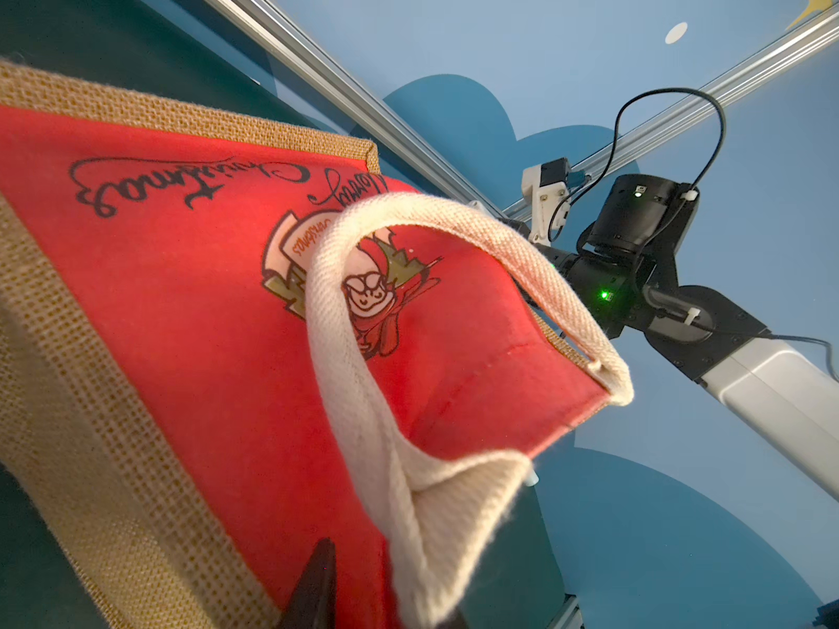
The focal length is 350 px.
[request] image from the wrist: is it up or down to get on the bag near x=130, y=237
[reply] Up.
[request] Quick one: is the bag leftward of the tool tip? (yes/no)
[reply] Yes.
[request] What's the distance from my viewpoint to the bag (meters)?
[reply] 0.126 m.
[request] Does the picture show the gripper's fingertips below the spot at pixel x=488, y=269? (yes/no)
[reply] Yes.
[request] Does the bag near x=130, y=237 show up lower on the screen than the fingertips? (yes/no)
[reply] No.
